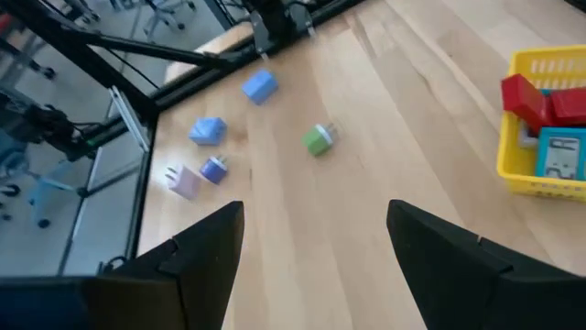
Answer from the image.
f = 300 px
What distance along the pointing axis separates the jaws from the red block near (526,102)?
Estimated 172 mm.
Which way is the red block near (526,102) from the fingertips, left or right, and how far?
Approximately 199 mm to the right.
